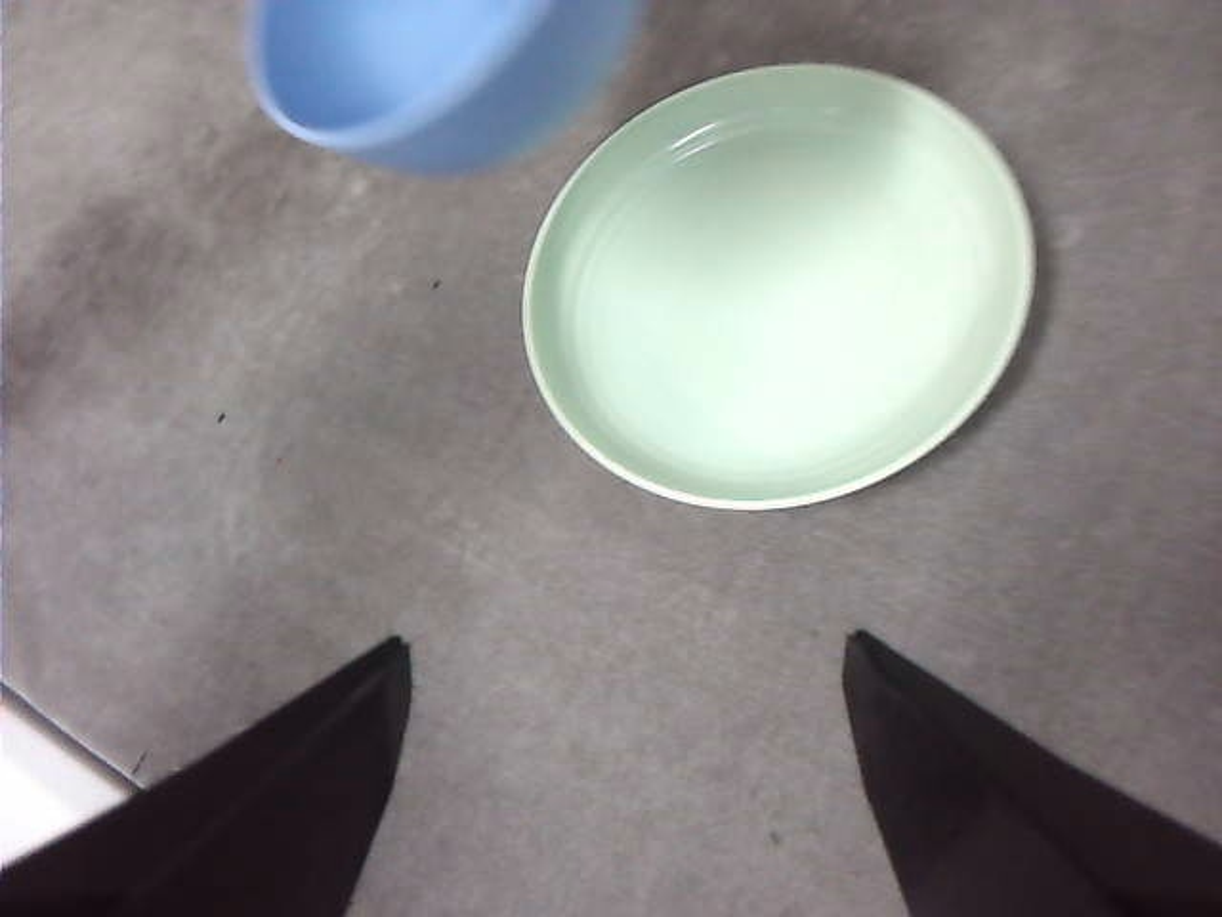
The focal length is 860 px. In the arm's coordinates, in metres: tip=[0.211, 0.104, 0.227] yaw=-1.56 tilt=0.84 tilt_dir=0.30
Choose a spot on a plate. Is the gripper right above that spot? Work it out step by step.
Plate: at (783, 287)
Where the gripper would land: (795, 773)
Offset right in the image ~ 0.010 m
Offset up in the image ~ 0.192 m
Image right, in the arm's axes = (cos(yaw), sin(yaw)) = (cos(-1.56), sin(-1.56)) = (0.011, -1.000)
Image up, in the arm's axes = (-sin(yaw), cos(yaw)) = (1.000, 0.011)
Move = offset right * image right + offset up * image up = 0.010 * (0.011, -1.000) + 0.192 * (1.000, 0.011) = (0.192, -0.008) m
Goal = tip + move = (0.211, 0.104) + (0.192, -0.008) = (0.403, 0.096) m
Length of the move = sqrt(0.192**2 + (-0.008)**2) = 0.192 m
Lined up (within 0.02 m)? 0.192 >= 0.02, so no
